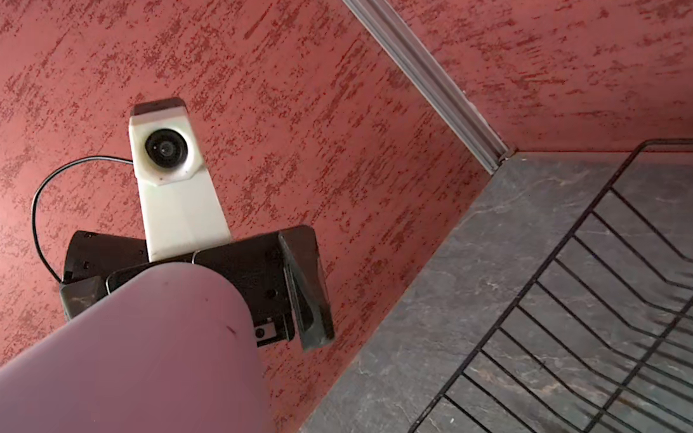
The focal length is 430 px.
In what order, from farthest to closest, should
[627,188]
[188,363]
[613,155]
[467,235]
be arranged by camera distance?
[467,235]
[613,155]
[627,188]
[188,363]

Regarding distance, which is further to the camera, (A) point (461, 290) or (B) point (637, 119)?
(A) point (461, 290)

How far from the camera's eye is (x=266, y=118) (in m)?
0.692

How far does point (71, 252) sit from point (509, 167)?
678mm

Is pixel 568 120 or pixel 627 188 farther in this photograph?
pixel 568 120

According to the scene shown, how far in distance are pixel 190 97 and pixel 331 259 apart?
34.5 cm

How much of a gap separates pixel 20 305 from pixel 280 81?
0.522m

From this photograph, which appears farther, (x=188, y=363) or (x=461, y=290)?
(x=461, y=290)

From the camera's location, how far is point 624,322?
439 mm

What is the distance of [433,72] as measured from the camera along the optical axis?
76.0cm

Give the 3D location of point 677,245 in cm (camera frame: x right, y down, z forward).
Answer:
(32.3, 3.1, 48.8)

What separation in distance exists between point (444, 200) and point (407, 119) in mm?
158

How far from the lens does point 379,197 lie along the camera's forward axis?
78.6 cm

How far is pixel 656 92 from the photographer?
0.536m

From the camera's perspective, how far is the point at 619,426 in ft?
1.337

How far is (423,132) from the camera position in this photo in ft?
2.626

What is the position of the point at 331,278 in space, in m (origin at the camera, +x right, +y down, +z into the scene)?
(-0.031, 0.106, 0.772)

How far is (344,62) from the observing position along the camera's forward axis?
729mm

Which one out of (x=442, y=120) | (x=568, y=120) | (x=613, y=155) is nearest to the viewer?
(x=613, y=155)

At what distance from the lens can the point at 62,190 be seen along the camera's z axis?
0.587 meters

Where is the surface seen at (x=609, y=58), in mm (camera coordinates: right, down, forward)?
(277, -155, 538)

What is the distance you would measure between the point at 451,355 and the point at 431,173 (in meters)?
0.334

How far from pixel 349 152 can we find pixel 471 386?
0.396 m
